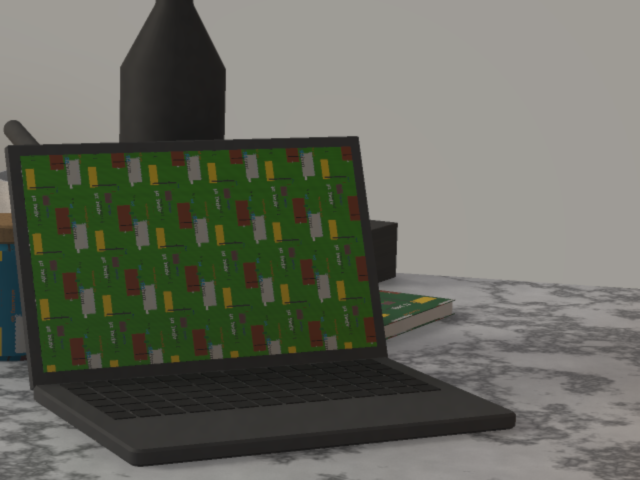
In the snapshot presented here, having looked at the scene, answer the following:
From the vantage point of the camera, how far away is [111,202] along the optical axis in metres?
1.602

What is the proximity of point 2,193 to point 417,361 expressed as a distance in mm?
521

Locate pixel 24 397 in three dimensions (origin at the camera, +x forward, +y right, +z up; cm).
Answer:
(156.0, -22.1, -11.8)

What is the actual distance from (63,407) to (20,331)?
0.195 m

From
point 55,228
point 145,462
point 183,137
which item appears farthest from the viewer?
point 183,137

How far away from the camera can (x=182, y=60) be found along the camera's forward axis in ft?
5.566

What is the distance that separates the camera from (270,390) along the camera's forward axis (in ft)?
5.085

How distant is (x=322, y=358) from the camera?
165.6cm

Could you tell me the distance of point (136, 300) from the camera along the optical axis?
5.235ft

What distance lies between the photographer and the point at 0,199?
2.041 meters

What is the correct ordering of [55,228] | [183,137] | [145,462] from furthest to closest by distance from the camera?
[183,137] > [55,228] > [145,462]

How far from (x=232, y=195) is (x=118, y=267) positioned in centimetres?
11.5

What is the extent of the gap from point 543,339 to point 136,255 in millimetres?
412

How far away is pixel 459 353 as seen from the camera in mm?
1760

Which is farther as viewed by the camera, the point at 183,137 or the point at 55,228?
the point at 183,137

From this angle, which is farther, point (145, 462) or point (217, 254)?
point (217, 254)

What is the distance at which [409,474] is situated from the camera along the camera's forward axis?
1.381 m

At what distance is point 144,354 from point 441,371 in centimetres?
25.4

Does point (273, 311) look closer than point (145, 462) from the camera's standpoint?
No

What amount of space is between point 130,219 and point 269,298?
129mm

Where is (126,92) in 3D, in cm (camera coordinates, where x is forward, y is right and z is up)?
(171.4, -15.9, 12.1)

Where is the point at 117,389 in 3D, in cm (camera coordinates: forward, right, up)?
(153.8, -14.9, -11.0)

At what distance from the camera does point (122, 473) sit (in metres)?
1.362
